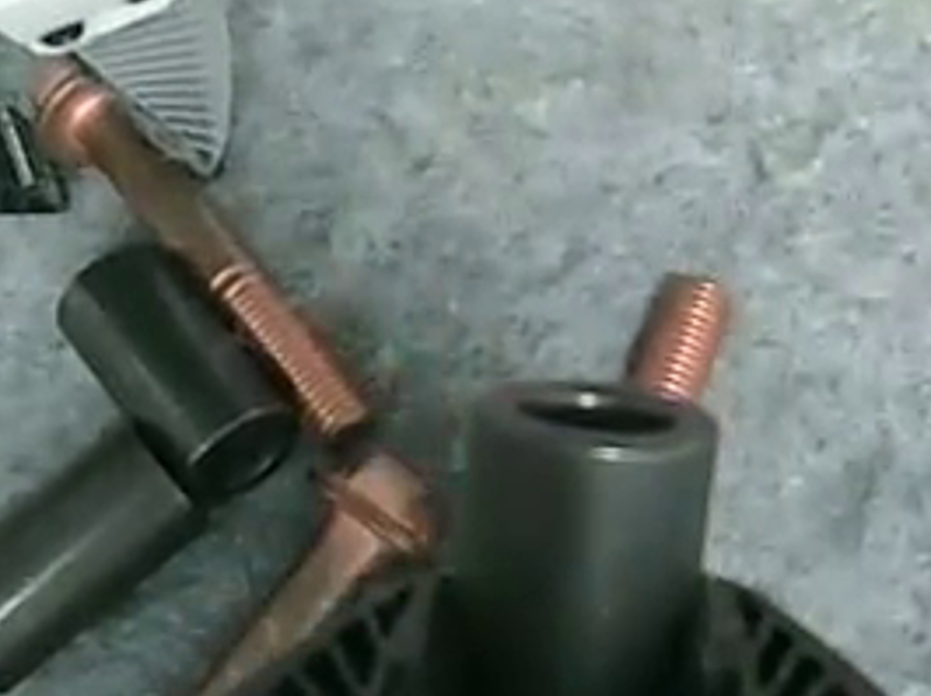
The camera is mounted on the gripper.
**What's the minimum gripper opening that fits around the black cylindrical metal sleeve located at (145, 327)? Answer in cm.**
1.7 centimeters

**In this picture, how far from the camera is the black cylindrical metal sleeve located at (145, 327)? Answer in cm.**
21.0 centimeters

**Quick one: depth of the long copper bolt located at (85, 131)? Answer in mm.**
228 millimeters

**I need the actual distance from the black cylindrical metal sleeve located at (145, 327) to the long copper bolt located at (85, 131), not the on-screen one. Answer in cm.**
3.6 centimeters

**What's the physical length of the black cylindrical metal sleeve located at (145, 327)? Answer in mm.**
38 millimeters

